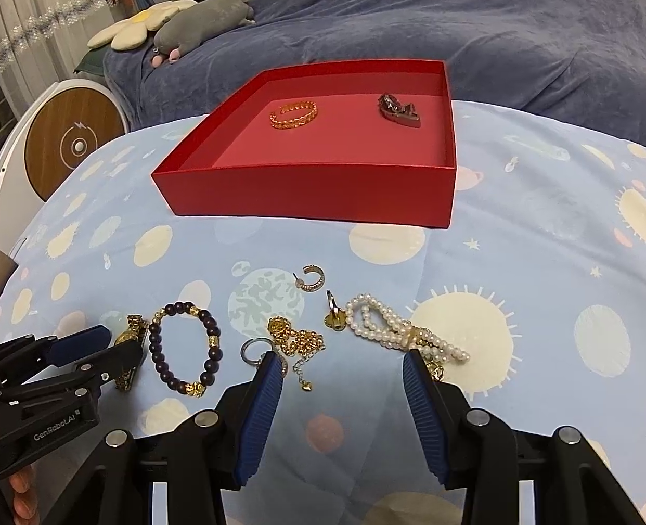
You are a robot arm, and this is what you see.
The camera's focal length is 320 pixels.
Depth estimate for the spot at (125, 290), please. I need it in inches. I'd say 9.2 in.
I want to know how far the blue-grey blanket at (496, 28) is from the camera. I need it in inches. About 22.8 in.
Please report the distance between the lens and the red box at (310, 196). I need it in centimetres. I'd say 21.9 cm.
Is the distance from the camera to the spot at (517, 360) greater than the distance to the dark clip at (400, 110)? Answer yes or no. no
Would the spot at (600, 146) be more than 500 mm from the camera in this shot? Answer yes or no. no
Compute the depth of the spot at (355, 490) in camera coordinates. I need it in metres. 0.120 m.
